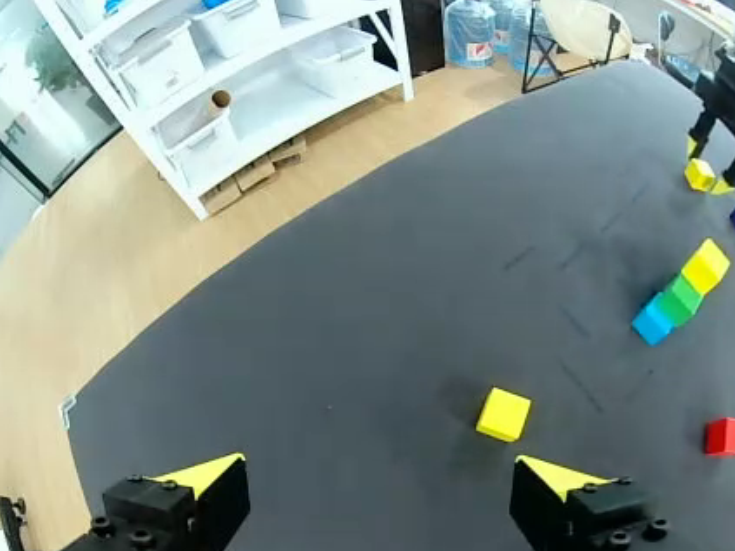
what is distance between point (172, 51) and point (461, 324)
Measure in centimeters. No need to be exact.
125 cm
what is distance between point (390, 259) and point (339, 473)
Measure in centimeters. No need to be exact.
20 cm
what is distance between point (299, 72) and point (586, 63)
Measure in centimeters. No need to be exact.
165 cm
